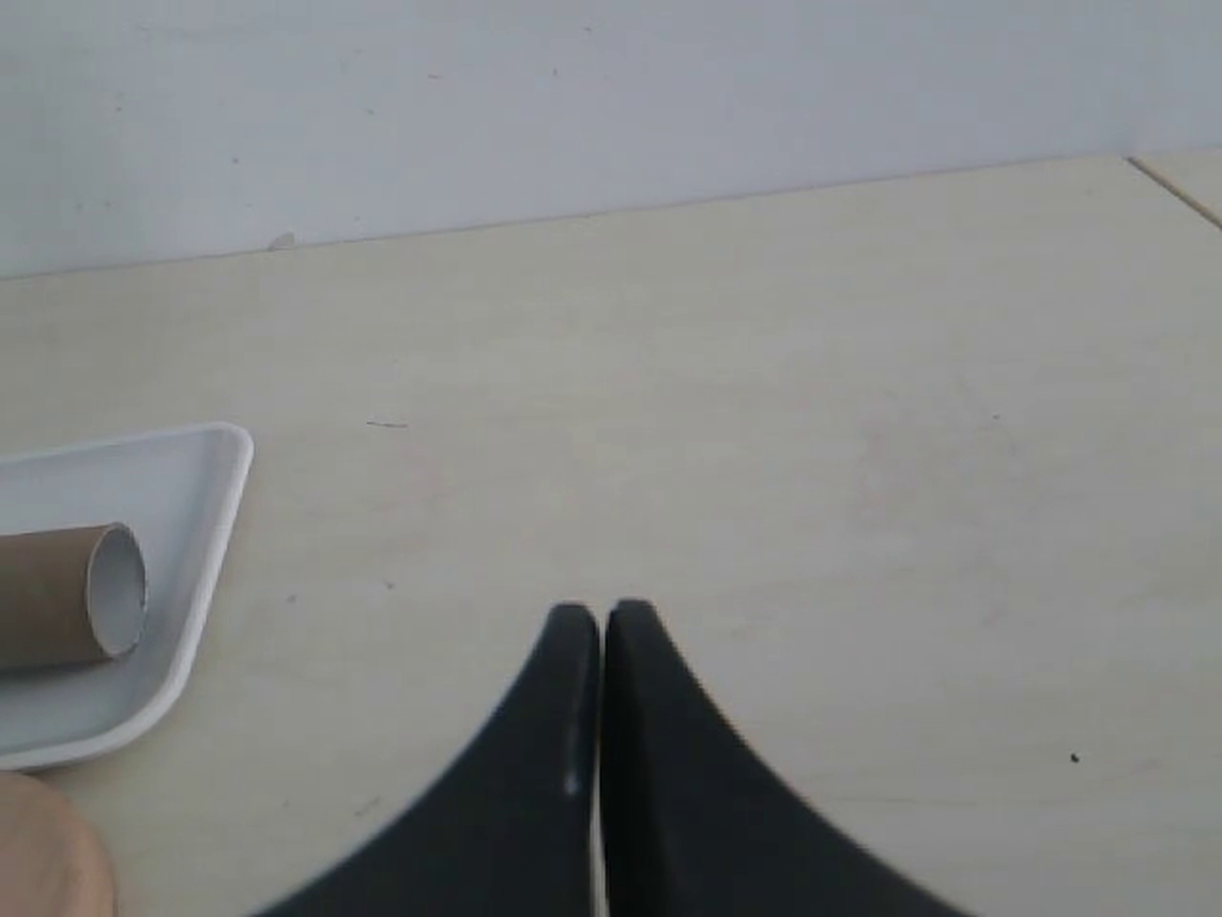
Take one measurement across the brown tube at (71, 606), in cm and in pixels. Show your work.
True span ≈ 4.7 cm
Endpoints: (64, 530), (77, 661)
Span in the image = √((77 - 64)² + (661 - 530)²) = 132 px
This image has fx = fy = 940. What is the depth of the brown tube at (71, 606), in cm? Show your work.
Depth = focal length · true span / span in the image = 940 · 4.7 / 132 = 33.5 cm
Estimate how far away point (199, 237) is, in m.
0.674
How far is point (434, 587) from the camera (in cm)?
37.7
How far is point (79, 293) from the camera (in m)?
0.651
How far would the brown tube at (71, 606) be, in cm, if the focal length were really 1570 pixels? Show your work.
Depth = focal length · true span / span in the image = 1570 · 4.7 / 132 = 55.9 cm
